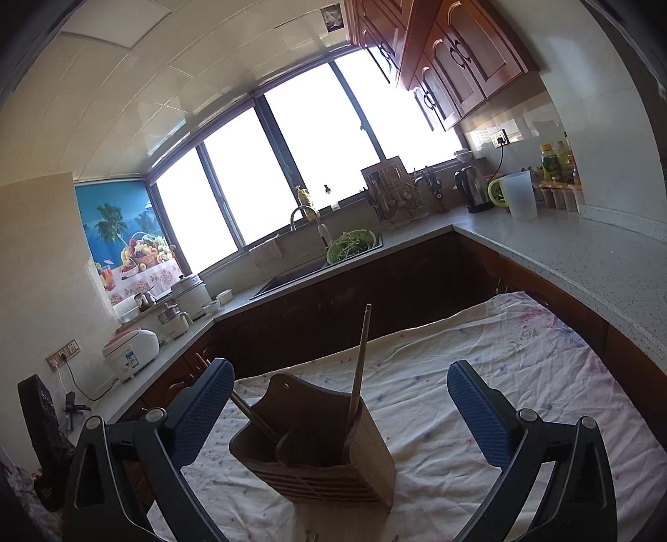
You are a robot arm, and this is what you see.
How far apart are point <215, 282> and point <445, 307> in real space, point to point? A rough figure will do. 1.8 metres
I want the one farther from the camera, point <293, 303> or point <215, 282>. point <215, 282>
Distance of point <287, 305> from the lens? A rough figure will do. 1.3 metres
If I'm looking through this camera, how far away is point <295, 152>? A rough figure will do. 1.8 metres
